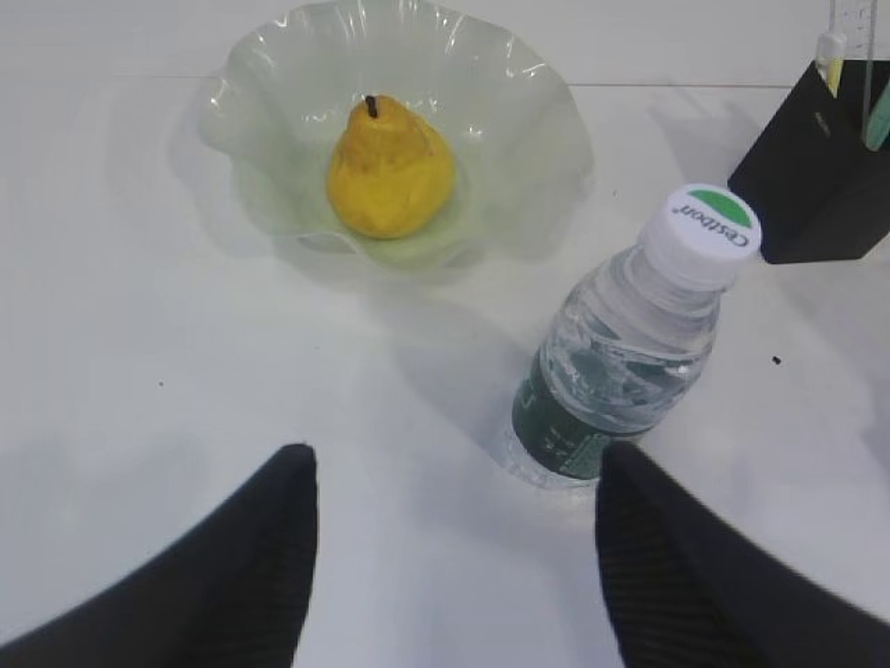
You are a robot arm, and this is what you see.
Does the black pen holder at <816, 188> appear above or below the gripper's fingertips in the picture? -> In the picture, the black pen holder at <816, 188> is above the gripper's fingertips.
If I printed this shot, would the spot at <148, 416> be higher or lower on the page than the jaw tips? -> The spot at <148, 416> is higher in the shot.
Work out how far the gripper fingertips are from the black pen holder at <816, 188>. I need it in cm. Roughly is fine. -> Around 36 centimeters to the black pen holder at <816, 188>.
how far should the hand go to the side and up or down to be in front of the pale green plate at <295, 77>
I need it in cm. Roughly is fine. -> Shift 10 centimeters to the left and 6 centimeters up.
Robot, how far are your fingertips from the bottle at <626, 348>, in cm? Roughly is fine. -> approx 14 centimeters
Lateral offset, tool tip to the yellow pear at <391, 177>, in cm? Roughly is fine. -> Best guess: 3 centimeters to the left.
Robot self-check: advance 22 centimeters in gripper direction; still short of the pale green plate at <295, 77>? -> yes
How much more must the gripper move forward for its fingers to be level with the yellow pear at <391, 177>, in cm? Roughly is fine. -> The yellow pear at <391, 177> is 26 centimeters ahead.
